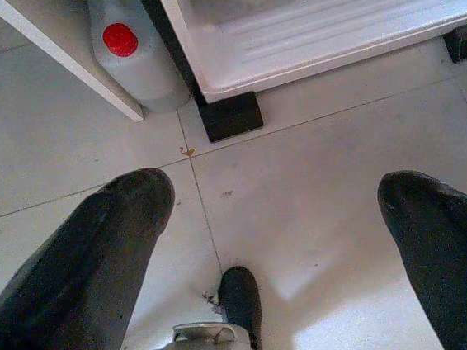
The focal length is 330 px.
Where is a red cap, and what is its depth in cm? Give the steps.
Position in the image: (120, 40)
Edges: (109, 50), (130, 29)
Apparent size = √((130 − 109)² + (50 − 29)²) = 30 px
Real size ≈ 4.0 cm
Depth = focal length × real size ÷ apparent size = 330 × 4.0 ÷ 30 = 44.0 cm
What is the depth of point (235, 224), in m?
0.655
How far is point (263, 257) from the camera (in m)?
0.641
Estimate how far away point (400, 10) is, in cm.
64.3
